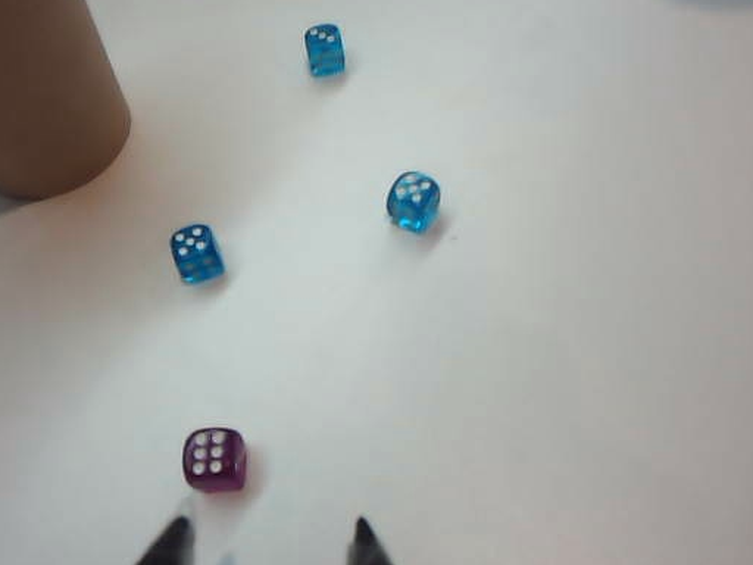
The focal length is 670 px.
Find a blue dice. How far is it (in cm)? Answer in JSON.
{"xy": [415, 193], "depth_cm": 17.9}
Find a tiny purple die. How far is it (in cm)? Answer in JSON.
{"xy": [215, 452], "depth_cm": 15.0}
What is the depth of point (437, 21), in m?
0.230
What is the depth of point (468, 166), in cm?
19.7
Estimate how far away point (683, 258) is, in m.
0.172
